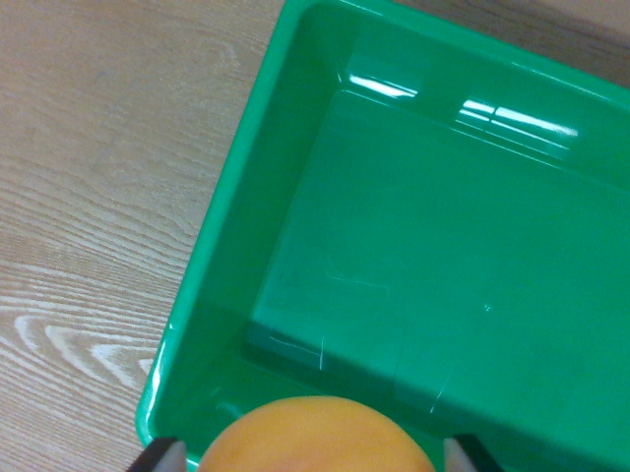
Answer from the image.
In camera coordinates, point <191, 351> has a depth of 38.1 centimeters.
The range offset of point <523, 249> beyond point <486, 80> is 9.9 centimeters.
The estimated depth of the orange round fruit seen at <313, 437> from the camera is 14.0 centimeters.
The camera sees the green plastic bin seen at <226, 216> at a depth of 34.8 centimeters.
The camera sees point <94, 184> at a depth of 48.9 centimeters.
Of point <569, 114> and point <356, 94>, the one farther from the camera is point <356, 94>.
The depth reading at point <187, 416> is 39.3 centimeters.
